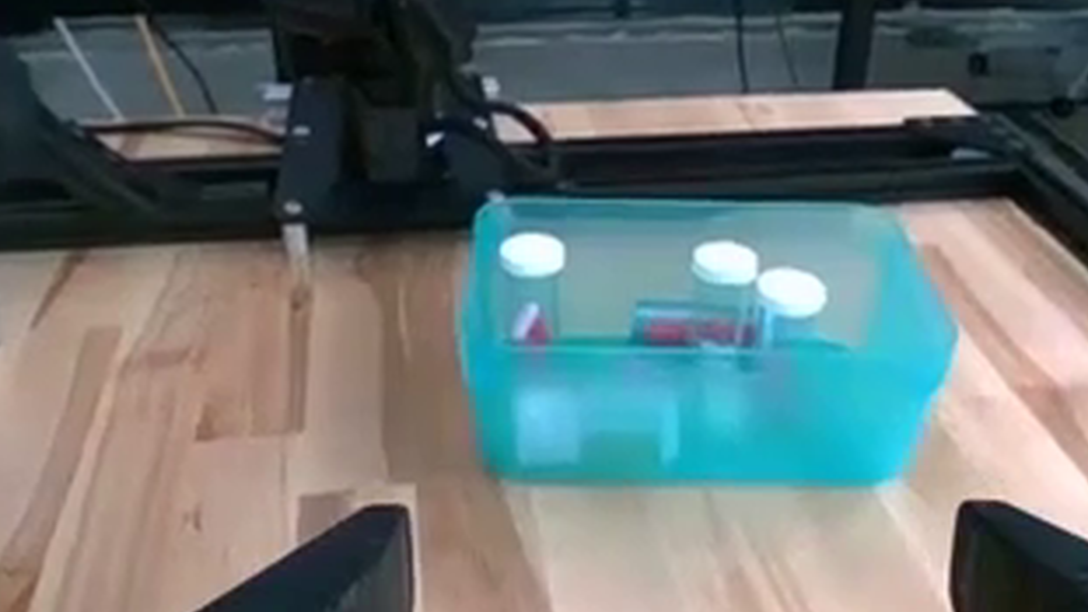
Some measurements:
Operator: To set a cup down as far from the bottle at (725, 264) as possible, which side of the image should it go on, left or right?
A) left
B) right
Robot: A
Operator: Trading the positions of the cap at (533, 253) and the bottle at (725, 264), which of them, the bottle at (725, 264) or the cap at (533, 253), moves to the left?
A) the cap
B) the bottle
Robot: B
